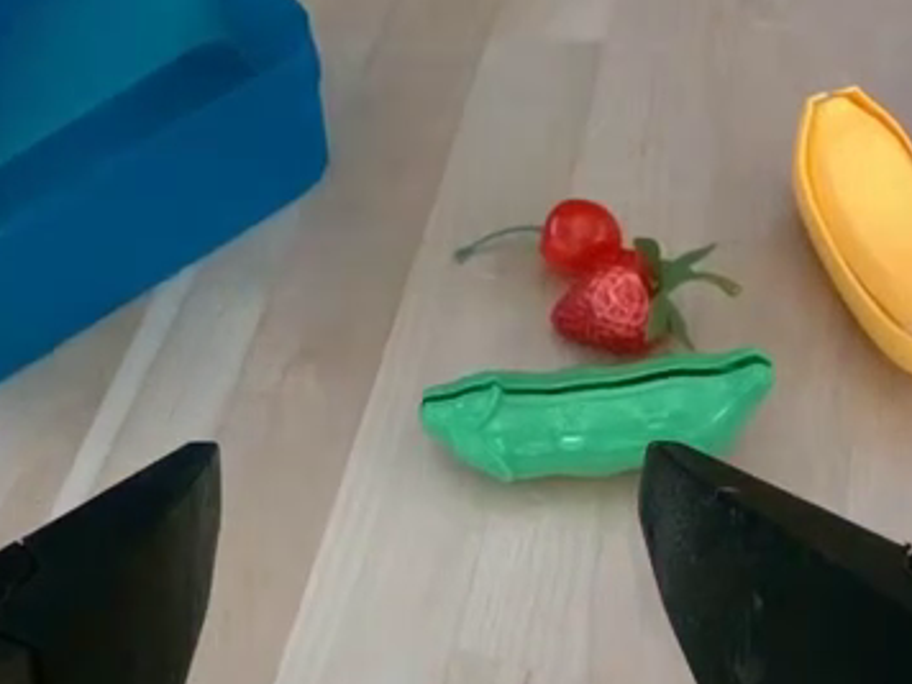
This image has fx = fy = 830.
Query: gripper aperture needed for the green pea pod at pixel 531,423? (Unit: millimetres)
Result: Somewhere near 29 mm.
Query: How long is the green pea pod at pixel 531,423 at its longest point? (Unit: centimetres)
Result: Approximately 8.6 cm.
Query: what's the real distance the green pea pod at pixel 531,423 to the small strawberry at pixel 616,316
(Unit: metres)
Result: About 0.043 m.
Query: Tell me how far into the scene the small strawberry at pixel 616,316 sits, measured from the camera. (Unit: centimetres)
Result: Approximately 23.8 cm.
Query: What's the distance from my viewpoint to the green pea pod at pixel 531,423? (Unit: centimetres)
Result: That's 22.3 cm.
